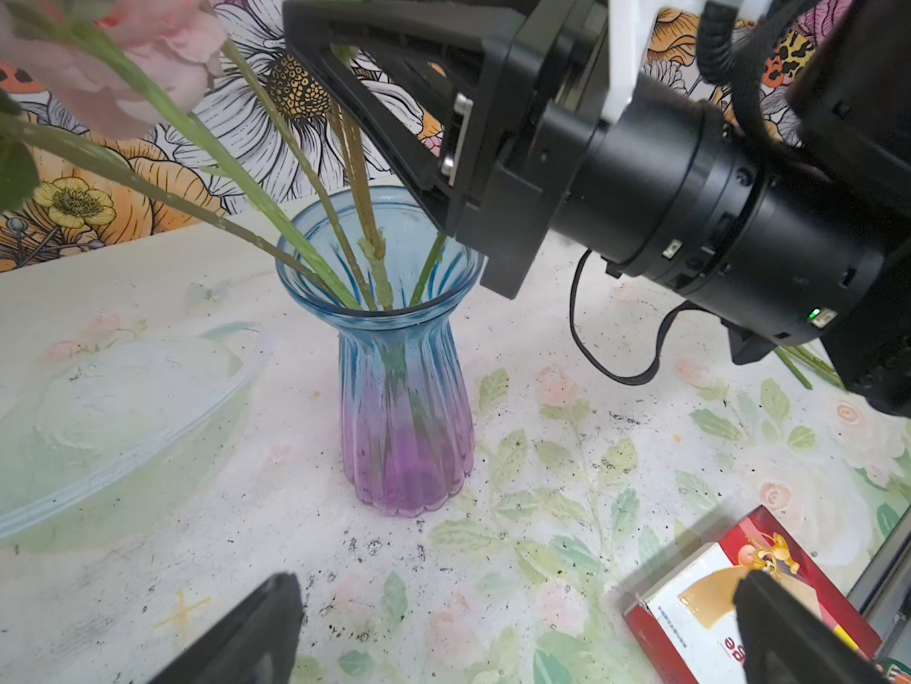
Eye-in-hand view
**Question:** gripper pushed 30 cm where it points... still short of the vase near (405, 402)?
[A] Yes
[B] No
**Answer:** B

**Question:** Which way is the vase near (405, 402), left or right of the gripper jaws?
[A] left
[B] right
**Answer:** A

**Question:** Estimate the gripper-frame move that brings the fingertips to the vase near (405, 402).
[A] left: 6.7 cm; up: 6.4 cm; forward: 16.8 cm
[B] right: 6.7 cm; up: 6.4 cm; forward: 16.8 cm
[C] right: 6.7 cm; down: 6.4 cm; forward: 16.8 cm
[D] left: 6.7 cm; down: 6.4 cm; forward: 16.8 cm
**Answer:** D

